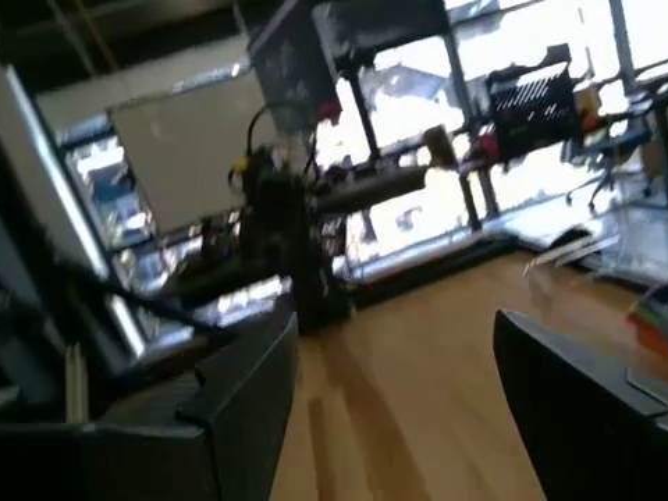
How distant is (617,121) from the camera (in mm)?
2576

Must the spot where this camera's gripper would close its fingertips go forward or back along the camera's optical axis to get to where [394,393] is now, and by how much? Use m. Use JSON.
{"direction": "forward", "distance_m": 0.387}

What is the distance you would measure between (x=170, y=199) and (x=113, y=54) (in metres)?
1.426

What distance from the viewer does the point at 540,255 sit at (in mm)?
705

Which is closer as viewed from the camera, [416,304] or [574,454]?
[574,454]

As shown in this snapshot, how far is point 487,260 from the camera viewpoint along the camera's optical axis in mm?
781

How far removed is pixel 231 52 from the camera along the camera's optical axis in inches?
149.05

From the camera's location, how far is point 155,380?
2.447 feet

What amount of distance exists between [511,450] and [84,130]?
4049 mm

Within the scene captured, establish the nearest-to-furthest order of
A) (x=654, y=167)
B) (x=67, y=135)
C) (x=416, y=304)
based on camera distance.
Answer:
1. (x=416, y=304)
2. (x=654, y=167)
3. (x=67, y=135)

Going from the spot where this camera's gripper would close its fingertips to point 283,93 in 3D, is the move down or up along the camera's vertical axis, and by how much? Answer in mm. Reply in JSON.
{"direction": "up", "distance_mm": 552}

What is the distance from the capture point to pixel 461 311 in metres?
0.631

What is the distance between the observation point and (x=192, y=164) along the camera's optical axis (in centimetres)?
323.6

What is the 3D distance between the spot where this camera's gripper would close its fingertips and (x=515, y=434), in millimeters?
329

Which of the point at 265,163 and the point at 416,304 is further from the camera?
the point at 416,304

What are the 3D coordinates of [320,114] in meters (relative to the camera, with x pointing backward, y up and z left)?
(-1.392, 0.417, 0.038)

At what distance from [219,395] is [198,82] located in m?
3.515

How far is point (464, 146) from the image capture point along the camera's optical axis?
308.0 centimetres

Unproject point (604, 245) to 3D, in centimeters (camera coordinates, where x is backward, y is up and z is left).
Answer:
(-65.2, 0.7, -40.7)

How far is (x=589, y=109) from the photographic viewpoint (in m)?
2.451

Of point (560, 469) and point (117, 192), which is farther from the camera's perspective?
point (117, 192)

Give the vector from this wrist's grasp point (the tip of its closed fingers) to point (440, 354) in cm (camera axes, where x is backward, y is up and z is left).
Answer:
(-43.1, -10.7, -11.3)

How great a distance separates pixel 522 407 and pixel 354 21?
6.633ft

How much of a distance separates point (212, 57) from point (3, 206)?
353.2 cm

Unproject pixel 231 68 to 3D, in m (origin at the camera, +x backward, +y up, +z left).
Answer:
(-3.793, 1.511, 0.845)

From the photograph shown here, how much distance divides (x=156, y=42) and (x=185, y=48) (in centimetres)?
22.9

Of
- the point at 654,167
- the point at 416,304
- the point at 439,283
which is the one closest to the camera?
the point at 416,304
